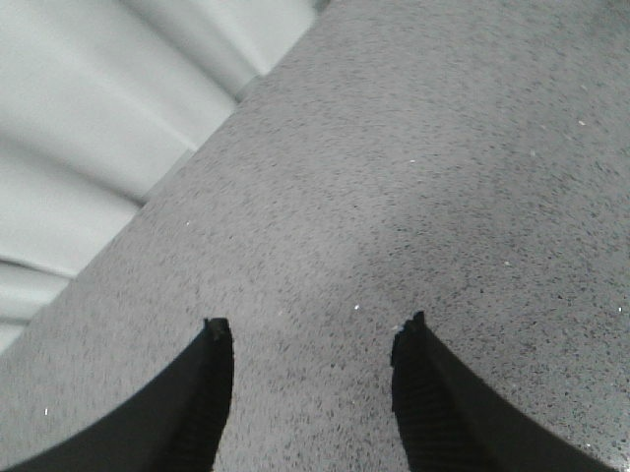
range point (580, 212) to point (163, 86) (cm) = 36.3
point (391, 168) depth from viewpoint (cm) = 43.7
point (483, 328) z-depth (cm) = 36.6
